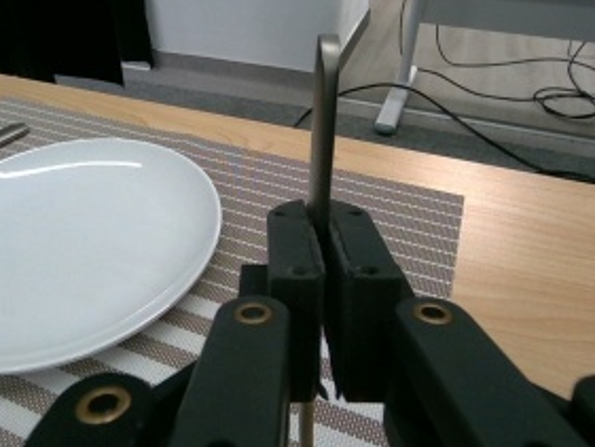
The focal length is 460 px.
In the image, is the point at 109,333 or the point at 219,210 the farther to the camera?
the point at 219,210

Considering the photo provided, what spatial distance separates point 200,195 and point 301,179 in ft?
0.271

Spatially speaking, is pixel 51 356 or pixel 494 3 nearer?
pixel 51 356

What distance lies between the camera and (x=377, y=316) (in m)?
0.078

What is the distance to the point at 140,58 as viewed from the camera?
6.375ft

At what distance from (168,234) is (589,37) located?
1.754 meters

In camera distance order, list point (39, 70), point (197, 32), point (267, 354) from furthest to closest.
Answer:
1. point (197, 32)
2. point (39, 70)
3. point (267, 354)

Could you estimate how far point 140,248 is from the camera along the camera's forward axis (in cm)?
29.1

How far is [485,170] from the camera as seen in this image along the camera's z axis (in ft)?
1.207

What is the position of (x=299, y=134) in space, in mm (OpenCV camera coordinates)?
(1, -78, 402)

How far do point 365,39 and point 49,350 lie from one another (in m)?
2.270

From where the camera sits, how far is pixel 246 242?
303 millimetres

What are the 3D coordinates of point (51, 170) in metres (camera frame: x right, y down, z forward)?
(-0.188, -0.040, 0.340)

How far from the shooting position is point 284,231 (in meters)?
0.093

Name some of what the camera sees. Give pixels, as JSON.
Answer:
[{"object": "slim metal utensil", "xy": [325, 119]}]

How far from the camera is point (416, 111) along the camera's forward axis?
5.617 feet

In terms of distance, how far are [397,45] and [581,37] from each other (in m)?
0.806

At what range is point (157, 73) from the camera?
1972mm
